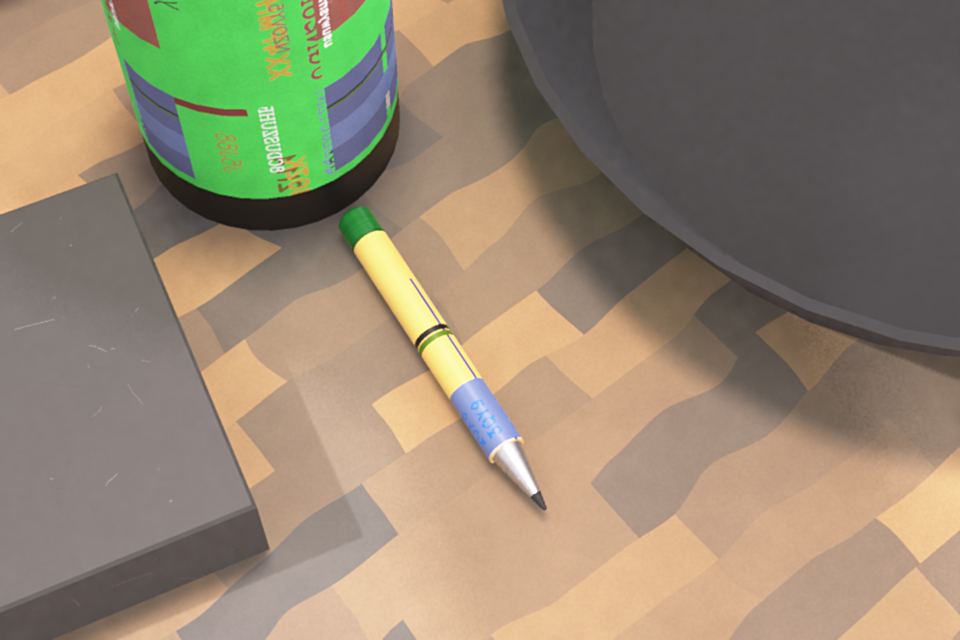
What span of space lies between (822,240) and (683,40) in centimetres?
6.9

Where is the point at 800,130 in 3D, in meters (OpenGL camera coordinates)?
(0.082, 0.049, -0.432)

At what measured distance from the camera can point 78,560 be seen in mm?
353

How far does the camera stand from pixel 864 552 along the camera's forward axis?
1.250 feet

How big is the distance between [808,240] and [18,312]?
0.190 metres

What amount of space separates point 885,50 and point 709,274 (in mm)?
83

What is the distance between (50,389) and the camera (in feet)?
1.220

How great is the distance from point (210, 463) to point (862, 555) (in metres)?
0.148

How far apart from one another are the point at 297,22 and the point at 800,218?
14.0 centimetres

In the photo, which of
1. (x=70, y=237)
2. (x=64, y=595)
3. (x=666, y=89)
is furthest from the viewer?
(x=666, y=89)

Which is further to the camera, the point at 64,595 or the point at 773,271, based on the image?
the point at 773,271

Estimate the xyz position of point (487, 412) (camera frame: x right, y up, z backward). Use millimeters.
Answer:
(2, -21, -388)

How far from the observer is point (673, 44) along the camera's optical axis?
0.446 m

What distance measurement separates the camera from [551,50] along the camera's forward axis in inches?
16.18

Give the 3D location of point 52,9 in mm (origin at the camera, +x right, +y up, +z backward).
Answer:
(-116, 84, -457)

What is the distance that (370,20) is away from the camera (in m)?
0.378

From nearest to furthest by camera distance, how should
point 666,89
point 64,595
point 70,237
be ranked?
point 64,595
point 70,237
point 666,89

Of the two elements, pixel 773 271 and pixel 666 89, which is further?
pixel 666 89

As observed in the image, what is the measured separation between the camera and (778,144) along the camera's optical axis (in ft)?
1.411

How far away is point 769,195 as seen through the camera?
1.387 feet

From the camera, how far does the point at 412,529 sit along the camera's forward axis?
38.4 cm

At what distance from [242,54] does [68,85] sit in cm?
10.2

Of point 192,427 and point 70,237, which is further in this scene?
point 70,237
